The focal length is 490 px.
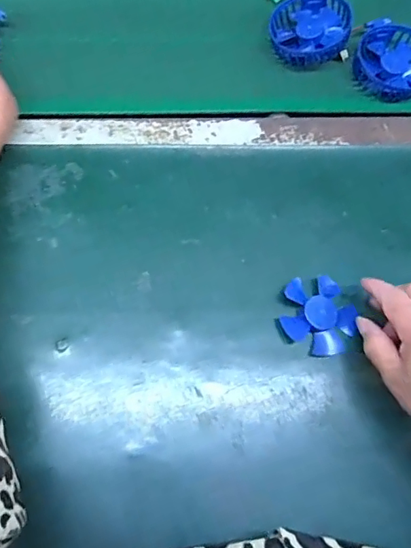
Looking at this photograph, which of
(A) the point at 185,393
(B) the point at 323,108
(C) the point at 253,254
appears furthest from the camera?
(B) the point at 323,108

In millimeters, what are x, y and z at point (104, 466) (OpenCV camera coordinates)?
(-83, 156, 412)

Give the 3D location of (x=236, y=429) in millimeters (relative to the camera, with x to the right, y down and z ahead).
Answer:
(24, 129, 433)

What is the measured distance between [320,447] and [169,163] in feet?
0.97

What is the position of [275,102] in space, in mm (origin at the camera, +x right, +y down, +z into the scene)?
(88, -218, 621)

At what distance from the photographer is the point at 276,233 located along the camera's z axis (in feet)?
1.63

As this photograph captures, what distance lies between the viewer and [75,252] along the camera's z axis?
0.46 meters

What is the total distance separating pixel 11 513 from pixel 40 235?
0.26 m

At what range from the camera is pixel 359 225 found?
514 mm

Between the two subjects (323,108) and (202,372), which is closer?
(202,372)

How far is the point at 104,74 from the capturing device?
637 mm

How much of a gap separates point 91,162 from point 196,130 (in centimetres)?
11.8

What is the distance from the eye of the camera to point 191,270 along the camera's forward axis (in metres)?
0.47

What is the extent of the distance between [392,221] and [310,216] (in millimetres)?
84

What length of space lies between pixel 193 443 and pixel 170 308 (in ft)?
0.38

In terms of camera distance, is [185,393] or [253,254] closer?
[185,393]

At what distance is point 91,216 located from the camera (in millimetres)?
472

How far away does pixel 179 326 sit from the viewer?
1.500 feet

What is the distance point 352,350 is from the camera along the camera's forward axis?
0.47 metres

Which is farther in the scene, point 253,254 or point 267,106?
point 267,106

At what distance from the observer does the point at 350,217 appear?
51.5 cm

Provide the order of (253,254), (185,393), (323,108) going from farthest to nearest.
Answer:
(323,108) > (253,254) > (185,393)

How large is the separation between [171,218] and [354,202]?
0.625 feet
